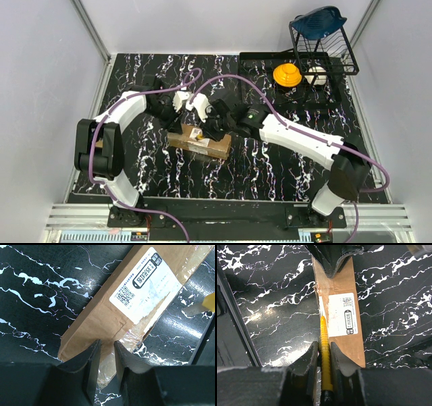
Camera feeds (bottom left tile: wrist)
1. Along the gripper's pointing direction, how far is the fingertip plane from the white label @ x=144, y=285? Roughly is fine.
49 millimetres
